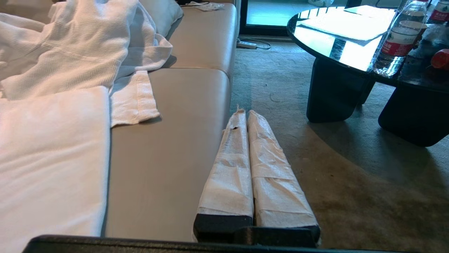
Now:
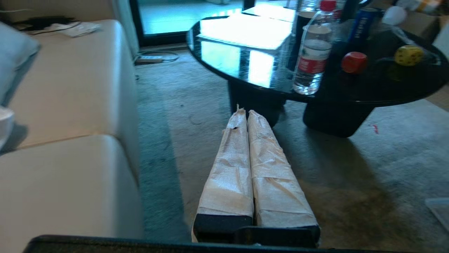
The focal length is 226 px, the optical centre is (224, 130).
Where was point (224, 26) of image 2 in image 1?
[324, 18]
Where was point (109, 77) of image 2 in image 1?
[226, 39]
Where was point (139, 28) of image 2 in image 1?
[243, 17]
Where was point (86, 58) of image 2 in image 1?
[212, 25]
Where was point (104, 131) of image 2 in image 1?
[220, 68]
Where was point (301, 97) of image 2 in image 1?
[378, 78]
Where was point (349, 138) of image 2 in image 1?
[427, 148]
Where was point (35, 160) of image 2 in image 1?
[182, 73]
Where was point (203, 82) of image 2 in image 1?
[288, 71]
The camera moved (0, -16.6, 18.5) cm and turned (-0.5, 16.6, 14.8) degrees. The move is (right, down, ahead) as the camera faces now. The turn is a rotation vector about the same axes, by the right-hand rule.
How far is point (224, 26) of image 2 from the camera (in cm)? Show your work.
In image 1: (324, 18)
Lens distortion: small
With the camera's turn undone = (324, 18) rotated by (0.5, -16.6, -14.8) degrees = (224, 10)
Parallax in y = 10 - 26 = -16 px
Pixels from centre = 10 - 130 = -120 px
Depth = (focal length * move down - pixels from centre * move ahead) / parallax = (226 * (-16.6) - (-120) * 18.5) / (-16) = (-3751.6 - (-2220)) / (-16) = -1531.6 / (-16) = 95.7 cm
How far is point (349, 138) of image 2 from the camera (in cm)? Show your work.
In image 1: (427, 148)
Lens distortion: small
With the camera's turn undone = (427, 148) rotated by (0.5, -16.6, -14.8) degrees = (330, 107)
Parallax in y = 107 - 138 = -31 px
Pixels from centre = 107 - 130 = -23 px
Depth = (focal length * move down - pixels from centre * move ahead) / parallax = (226 * (-16.6) - (-23) * 18.5) / (-31) = (-3751.6 - (-425.5)) / (-31) = -3326.1 / (-31) = 107.3 cm
